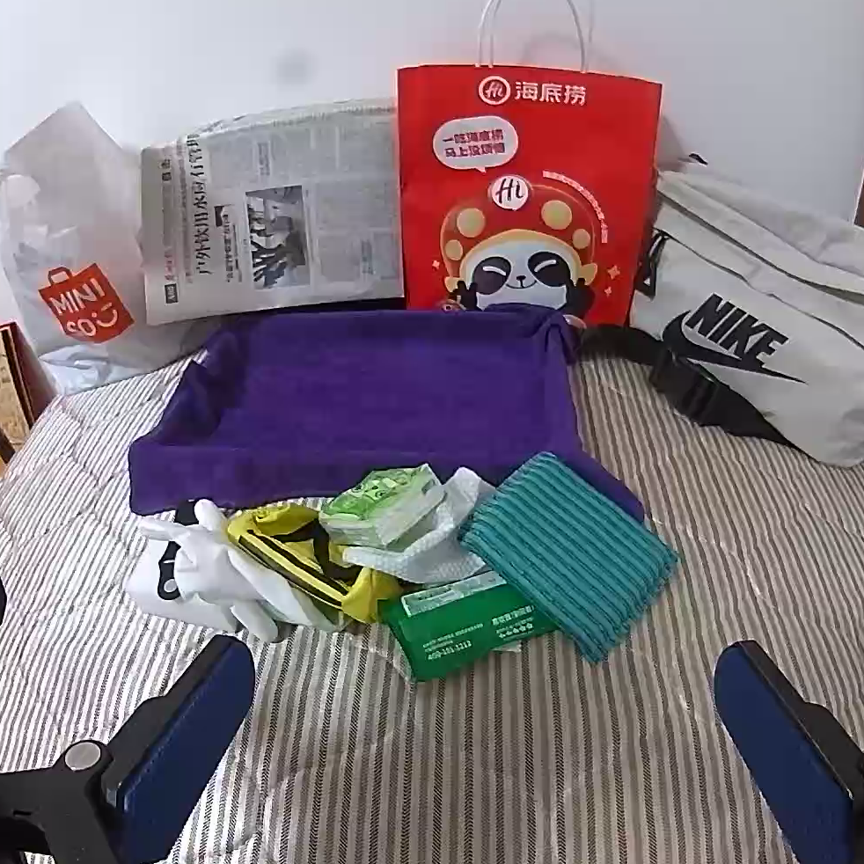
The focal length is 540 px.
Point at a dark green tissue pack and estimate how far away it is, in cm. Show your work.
Pixel: (464, 626)
Endpoints: (451, 584), (482, 658)
Span in pixels = √((482 − 451)² + (658 − 584)²) = 80 px
Physical span ≈ 4.9 cm
Depth = focal length × physical span / span in pixels = 540 × 4.9 / 80 = 33.1 cm
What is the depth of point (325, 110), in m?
0.395
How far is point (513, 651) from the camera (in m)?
0.313
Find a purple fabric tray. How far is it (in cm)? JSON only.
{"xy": [369, 407], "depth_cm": 46.2}
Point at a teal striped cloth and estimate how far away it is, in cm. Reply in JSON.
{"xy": [567, 555], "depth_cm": 32.2}
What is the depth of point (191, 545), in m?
0.276
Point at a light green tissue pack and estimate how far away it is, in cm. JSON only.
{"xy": [385, 503], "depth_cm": 29.9}
